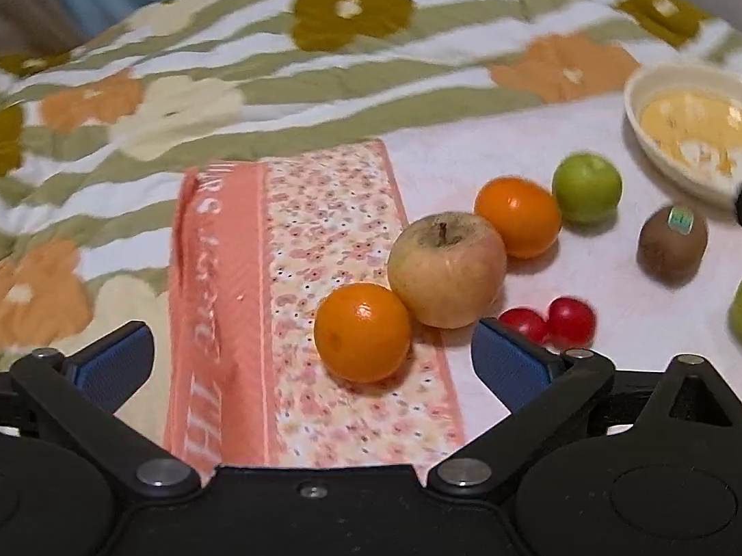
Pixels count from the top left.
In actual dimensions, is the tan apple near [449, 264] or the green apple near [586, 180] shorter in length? green apple
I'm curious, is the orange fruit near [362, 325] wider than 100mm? no
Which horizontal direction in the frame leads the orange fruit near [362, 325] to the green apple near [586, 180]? right
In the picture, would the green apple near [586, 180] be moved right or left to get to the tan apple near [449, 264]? left
